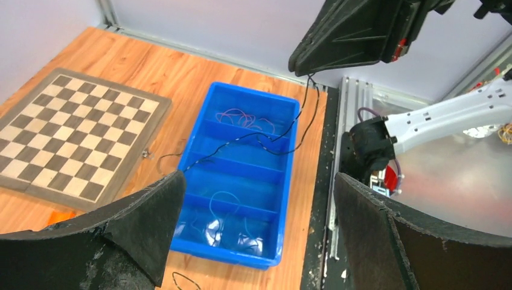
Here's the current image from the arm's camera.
Camera-to-blue bin at (x=230, y=228) range (cm)? Just the number.

48.5

Please say whether the blue bin at (x=230, y=228) lies to the right of the robot's hand.

no

